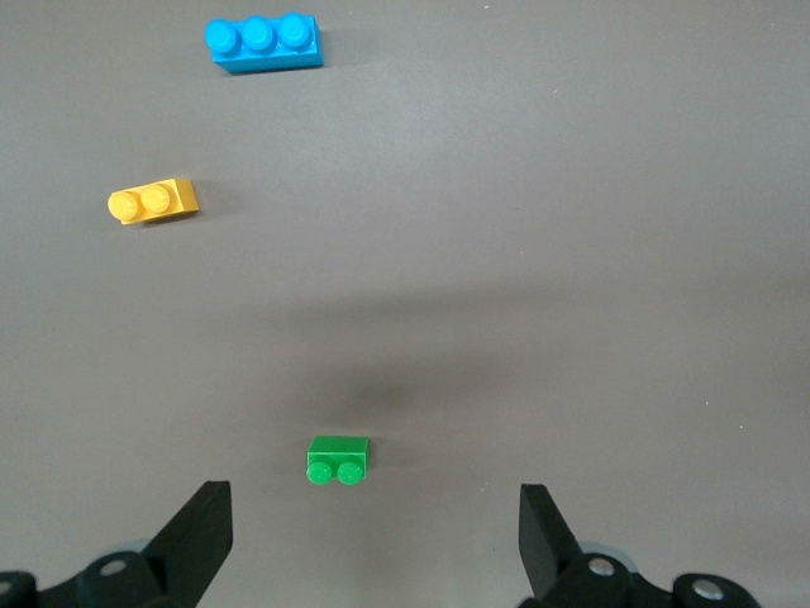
the green brick at [338, 460] z-depth ... 21.0 inches
3D dist the yellow block at [155, 200] to the green brick at [338, 460] ... 12.6 inches
width of the green brick at [338, 460] in scene ... 2.6 inches
the blue brick at [265, 42] distance from viewpoint ... 16.6 inches
the yellow block z-depth ... 17.8 inches
